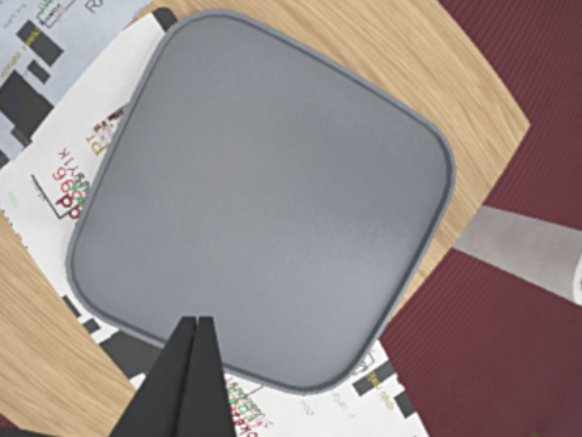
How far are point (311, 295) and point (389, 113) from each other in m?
0.164

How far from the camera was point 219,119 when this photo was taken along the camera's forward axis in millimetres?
268

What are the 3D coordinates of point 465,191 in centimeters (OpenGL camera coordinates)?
(16.8, 2.3, -33.5)

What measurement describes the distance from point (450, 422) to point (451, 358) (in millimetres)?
404

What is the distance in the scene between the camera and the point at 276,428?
0.338m

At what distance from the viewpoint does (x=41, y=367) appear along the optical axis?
276 millimetres

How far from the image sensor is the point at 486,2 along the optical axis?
1.188 m

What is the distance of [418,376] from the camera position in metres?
1.410

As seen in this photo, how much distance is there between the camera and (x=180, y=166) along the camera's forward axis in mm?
268

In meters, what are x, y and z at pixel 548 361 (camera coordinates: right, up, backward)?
(1.434, -0.773, -1.645)

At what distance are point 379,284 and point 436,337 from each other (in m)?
1.247

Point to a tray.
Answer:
(259,203)

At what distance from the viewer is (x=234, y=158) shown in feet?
0.907

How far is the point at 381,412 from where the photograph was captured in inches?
14.30

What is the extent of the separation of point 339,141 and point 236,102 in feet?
0.282
